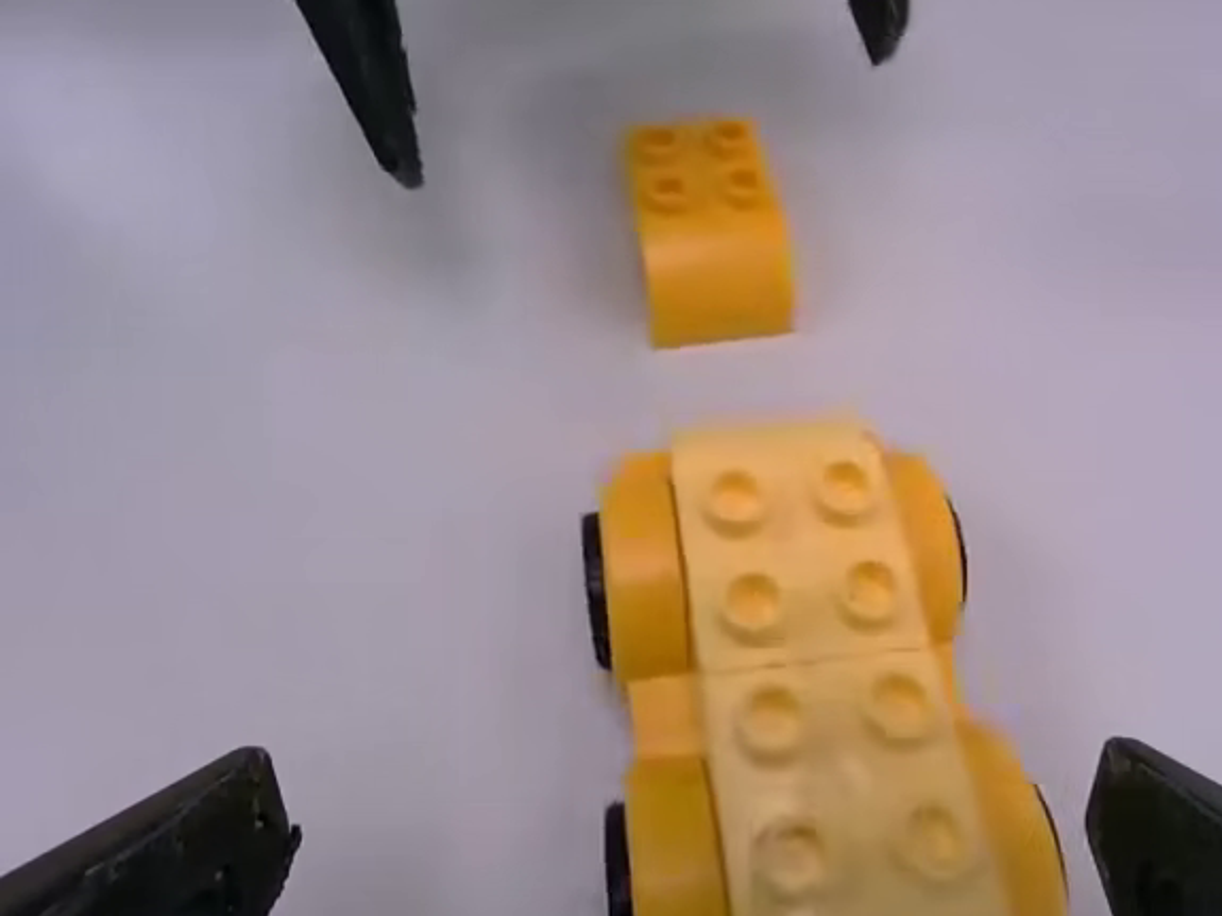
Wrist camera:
Q1. Hey, can you tell me if the block at (713, 232) is wider than 7 centimeters?
(A) Yes
(B) No
A1. B

Q2. Select right or left: which way should the car at (819, 693) move to be centred horizontally in this photo?
(A) left
(B) right
A2. A

Q3. In camera depth, does carrying the block at (713, 232) to the car at (819, 693) take it farther from the lens or closer to the lens?
(A) farther
(B) closer
A3. B

Q4. Looking at the picture, is the car at (819, 693) down or up from the block at (713, 232)? Just say which.
(A) down
(B) up
A4. A

